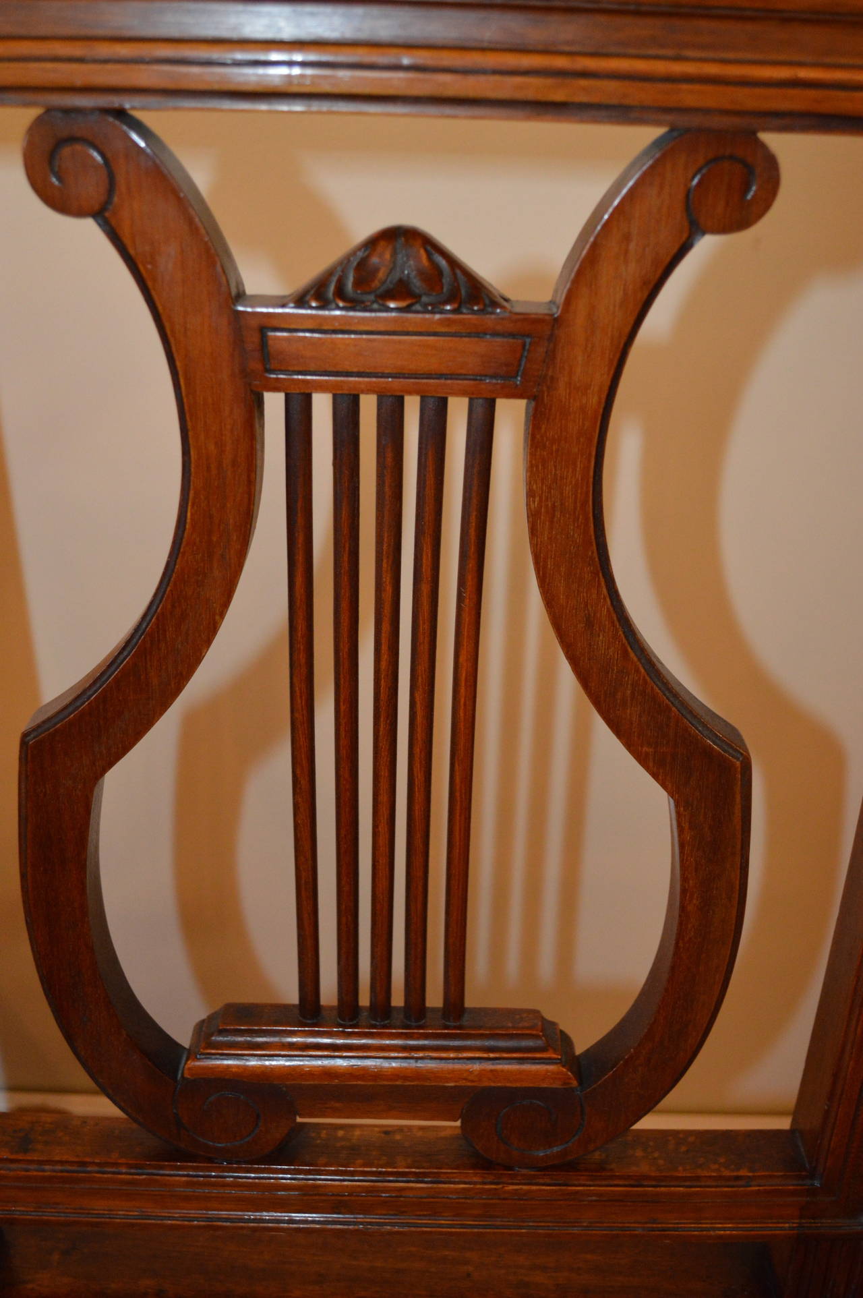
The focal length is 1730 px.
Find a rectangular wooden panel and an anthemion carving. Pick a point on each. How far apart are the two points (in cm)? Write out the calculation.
Rectangular wooden panel: pixel (396, 349), depth ≈ 59.5 cm
Anthemion carving: pixel (401, 278), depth ≈ 58.8 cm
Offset across the image ≈ 2.3 cm
Depth offset = 59.5 - 58.8 = 0.7 cm
Total distance = √(offset across the image² + depth offset²) = √(2.3² + 0.7²) = 2.4 cm
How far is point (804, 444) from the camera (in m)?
0.86
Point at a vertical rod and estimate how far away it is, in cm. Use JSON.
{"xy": [300, 688], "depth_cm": 65.7}
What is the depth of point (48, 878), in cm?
67.5
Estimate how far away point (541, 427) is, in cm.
61.0
